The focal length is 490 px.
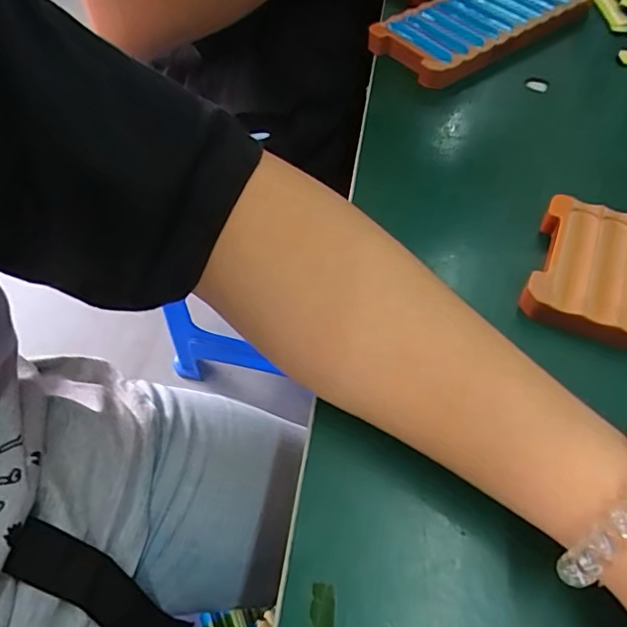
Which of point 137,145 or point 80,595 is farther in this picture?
point 80,595

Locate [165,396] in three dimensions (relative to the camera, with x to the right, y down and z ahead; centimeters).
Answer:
(-13.1, 7.4, 44.5)

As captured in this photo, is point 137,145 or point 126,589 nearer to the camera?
point 137,145

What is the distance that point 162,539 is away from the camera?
0.378 meters

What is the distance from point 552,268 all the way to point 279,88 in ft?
1.203

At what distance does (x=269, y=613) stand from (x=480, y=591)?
1.906 feet

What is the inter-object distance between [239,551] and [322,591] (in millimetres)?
245

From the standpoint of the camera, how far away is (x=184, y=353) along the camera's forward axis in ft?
3.145

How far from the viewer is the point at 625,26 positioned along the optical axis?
38.0 cm

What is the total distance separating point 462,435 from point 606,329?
10.1 cm

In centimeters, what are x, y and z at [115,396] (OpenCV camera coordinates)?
(-16.4, 6.9, 42.1)

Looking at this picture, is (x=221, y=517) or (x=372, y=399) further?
(x=221, y=517)

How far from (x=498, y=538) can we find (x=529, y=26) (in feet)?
1.194

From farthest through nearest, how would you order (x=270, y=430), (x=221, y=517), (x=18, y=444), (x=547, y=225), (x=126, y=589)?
(x=270, y=430)
(x=221, y=517)
(x=126, y=589)
(x=18, y=444)
(x=547, y=225)

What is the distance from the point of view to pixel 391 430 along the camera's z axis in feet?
0.632

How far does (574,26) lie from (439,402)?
1.251ft

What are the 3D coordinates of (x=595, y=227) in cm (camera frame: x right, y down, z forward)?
(14.6, -4.4, 24.7)

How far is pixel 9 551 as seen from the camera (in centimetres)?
27.3

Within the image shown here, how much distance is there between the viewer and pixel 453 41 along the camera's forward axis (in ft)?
1.143

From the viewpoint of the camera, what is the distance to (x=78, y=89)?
171mm

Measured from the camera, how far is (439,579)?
0.177m

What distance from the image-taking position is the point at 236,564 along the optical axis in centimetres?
39.9

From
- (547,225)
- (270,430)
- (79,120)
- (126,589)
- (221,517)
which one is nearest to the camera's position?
(79,120)
